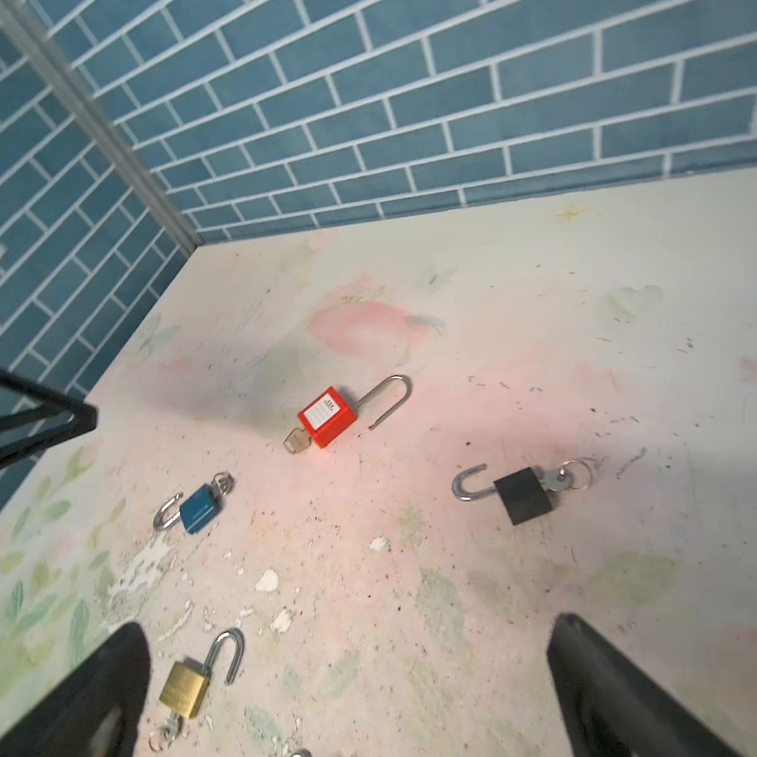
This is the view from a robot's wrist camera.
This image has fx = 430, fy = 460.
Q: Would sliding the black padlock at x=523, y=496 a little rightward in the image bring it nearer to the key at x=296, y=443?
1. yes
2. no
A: 2
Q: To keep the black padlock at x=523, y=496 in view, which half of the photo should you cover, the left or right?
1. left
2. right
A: 1
